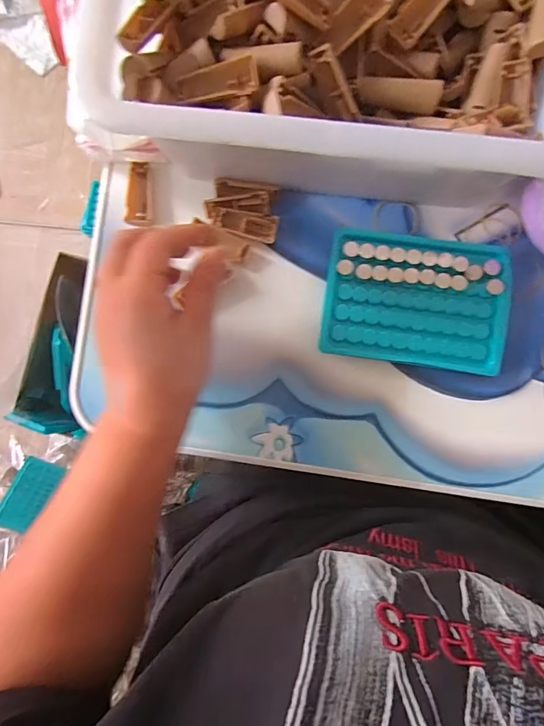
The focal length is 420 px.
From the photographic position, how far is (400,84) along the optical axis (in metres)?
0.26

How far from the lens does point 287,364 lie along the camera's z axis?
32.5 cm

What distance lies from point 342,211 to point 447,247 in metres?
0.08

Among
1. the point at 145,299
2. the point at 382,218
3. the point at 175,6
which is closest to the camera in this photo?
the point at 145,299

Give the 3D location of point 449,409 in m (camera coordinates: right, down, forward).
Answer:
(0.132, 0.035, 0.311)

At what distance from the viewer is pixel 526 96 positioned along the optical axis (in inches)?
9.94

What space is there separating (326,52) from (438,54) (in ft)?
0.25

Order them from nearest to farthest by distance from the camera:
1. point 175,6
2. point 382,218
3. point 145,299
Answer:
point 145,299 → point 175,6 → point 382,218

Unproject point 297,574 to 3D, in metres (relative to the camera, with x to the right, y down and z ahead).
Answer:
(0.014, 0.116, 0.229)

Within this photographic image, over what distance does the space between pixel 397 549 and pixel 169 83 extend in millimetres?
322

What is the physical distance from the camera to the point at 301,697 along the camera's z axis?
16.2cm

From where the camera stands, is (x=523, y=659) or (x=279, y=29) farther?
(x=279, y=29)

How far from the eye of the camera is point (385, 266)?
30.9 centimetres

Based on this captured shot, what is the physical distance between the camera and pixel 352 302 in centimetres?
31.6

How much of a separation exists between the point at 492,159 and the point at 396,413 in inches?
6.93

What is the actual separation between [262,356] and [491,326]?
173mm

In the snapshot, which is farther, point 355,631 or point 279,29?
point 279,29

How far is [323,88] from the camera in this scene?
0.843ft

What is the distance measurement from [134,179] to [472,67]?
25.0 cm

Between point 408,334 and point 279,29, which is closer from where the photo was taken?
point 279,29

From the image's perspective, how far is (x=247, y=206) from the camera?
0.33m

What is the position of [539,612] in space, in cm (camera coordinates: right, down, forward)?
(13.6, 12.7, 21.3)

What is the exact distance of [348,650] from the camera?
0.587ft
